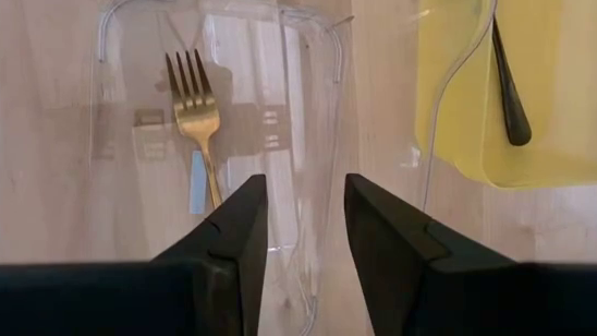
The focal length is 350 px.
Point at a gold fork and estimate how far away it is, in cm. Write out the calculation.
Pixel: (197, 117)
Edge pixels: (179, 133), (219, 125)
Size in the image = √((219 - 179)² + (133 - 125)²) = 41 px
Physical size ≈ 2.3 cm
Depth = focal length × physical size / size in the image = 350 × 2.3 / 41 = 19.6 cm
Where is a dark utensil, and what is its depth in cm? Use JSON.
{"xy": [519, 132], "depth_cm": 25.0}
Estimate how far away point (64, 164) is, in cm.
20.1
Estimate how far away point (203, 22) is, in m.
0.205
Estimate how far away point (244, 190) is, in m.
0.094
